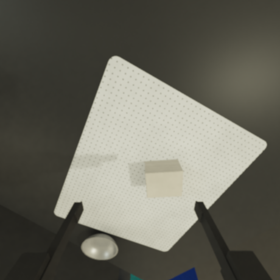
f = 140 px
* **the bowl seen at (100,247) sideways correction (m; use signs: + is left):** 0.10
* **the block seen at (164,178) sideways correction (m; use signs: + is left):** -0.04
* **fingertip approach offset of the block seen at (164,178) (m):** 0.09
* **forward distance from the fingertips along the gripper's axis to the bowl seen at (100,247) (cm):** 13
